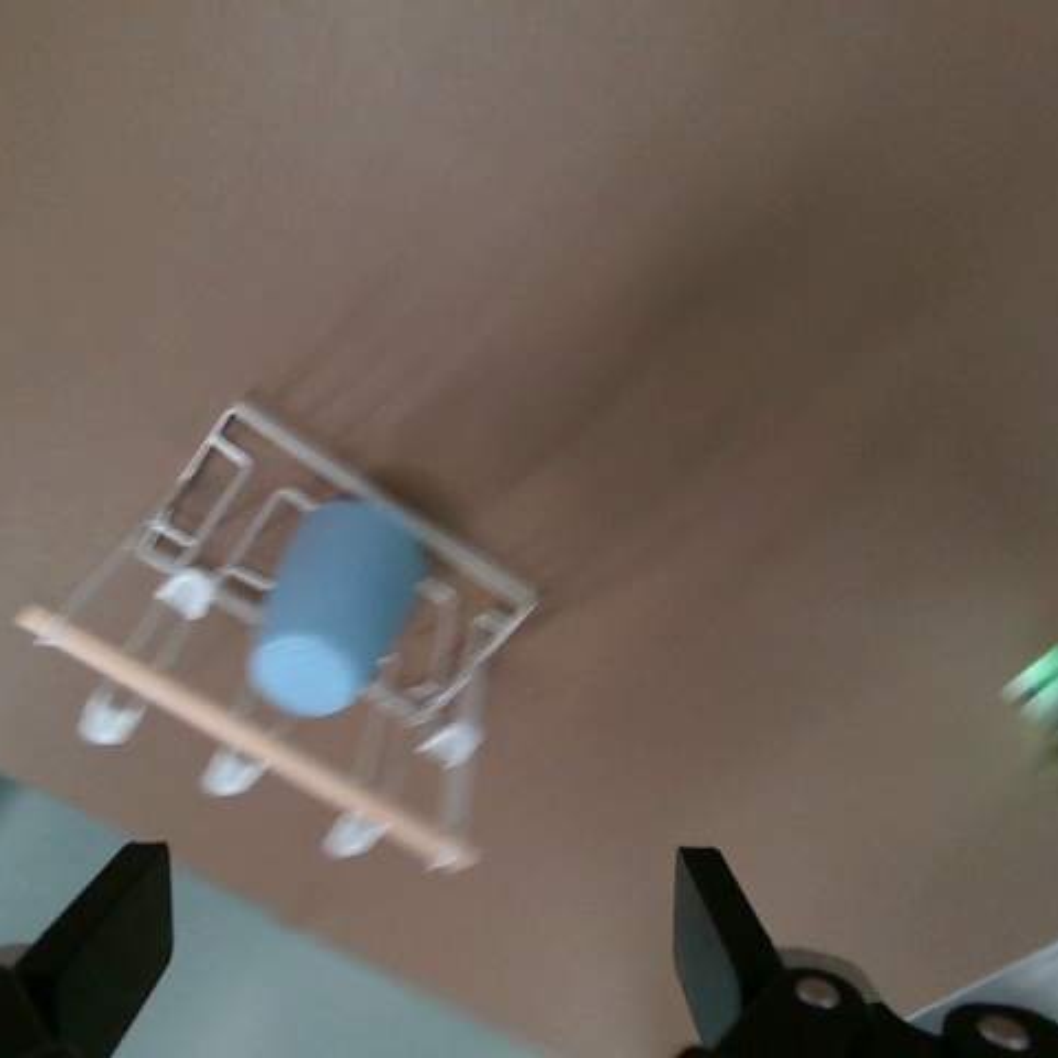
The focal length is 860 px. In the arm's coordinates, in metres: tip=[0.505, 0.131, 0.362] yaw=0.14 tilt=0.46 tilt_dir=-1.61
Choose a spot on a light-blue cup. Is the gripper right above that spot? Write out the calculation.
Light-blue cup: pixel (349, 578)
Where the gripper would land: (514, 316)
Offset right in the picture ≈ -0.082 m
Offset up in the picture ≈ -0.109 m
Picture right, in the arm's axes = (cos(yaw), sin(yaw)) = (cos(0.14), sin(0.14)) = (0.990, 0.140)
Picture up, in the arm's axes = (-sin(yaw), cos(yaw)) = (-0.140, 0.990)
Move = offset right * picture right + offset up * picture up = -0.082 * (0.990, 0.140) + (-0.109) * (-0.140, 0.990) = (-0.066, -0.119) m
Target = tip + move = (0.505, 0.131) + (-0.066, -0.119) = (0.439, 0.012) m
Length of the move = sqrt((-0.066)^2 + (-0.119)^2) = 0.136 m
Lined up (within 0.02 m)? 0.136 >= 0.02, so no
